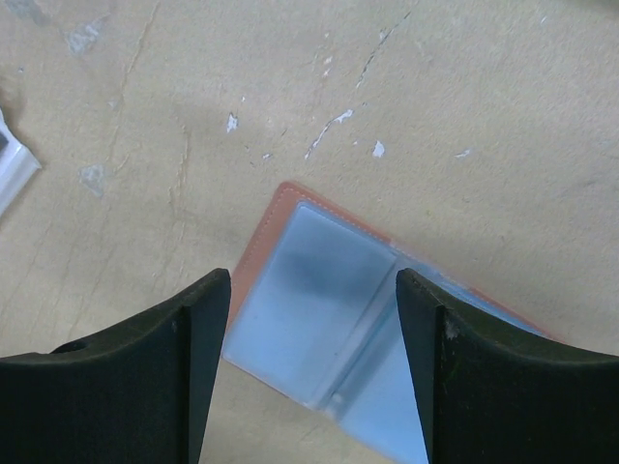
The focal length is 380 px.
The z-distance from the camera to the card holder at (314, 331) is 7.8 inches.
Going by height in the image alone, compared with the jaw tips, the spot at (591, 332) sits lower.
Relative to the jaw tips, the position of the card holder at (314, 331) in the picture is lower.
